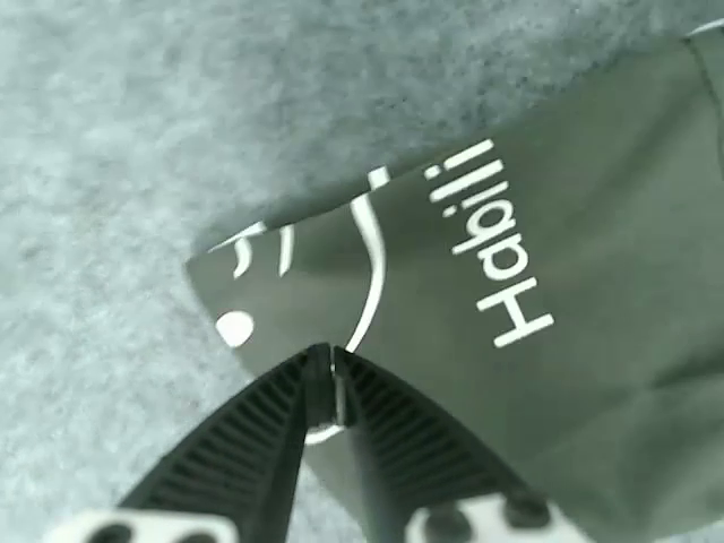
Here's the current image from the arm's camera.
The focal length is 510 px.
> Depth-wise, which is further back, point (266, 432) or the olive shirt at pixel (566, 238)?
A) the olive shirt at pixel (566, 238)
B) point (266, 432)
A
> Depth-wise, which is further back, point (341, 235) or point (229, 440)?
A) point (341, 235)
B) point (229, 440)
A
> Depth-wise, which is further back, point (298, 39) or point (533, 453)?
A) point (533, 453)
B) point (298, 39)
A
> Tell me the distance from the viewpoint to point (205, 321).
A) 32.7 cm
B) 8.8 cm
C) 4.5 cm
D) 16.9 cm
D
